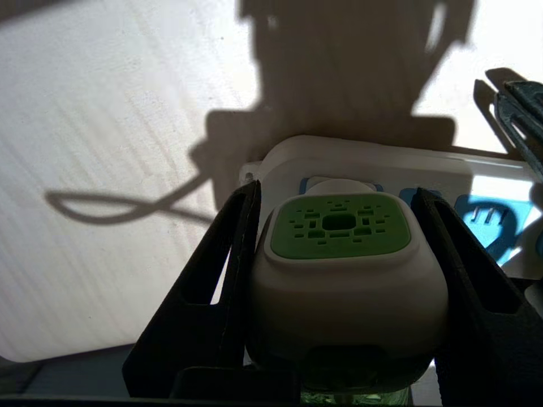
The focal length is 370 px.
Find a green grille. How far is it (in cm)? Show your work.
Position in the image: (331, 226)
Endpoints: (273, 229), (406, 224)
Size in pixels = √((406 − 273)² + (229 − 224)²) = 133 px
Real size ≈ 3.5 cm
Distance = focal length × real size / size in pixels = 370 × 3.5 / 133 = 9.7 cm
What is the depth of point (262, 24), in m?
0.153
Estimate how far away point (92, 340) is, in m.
0.251
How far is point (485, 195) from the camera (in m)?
0.169
